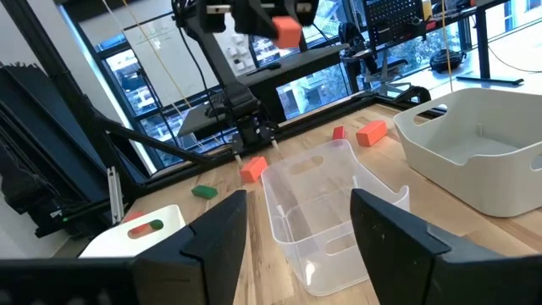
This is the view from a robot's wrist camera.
Imagine looking back at the camera from the far side of the scene. Would the red block at (340, 132) be on your right or left compared to the green block at (204, 191)?
Left.

If the true camera distance of the green block at (204, 191) were mistakenly recorded as the distance of the orange-red block at (289, 28), would the recorded value for the orange-red block at (289, 28) be too high or too low?
Too high.

If a scanner moves across this frame left to right, which of the green block at (204, 191) or the red block at (340, 132) gets scanned earlier?
The green block.

If this photo were rotated 180 degrees, which would then sit nearer the bottom edge, the orange-red block at (289, 28) or the green block at (204, 191)?
The orange-red block.

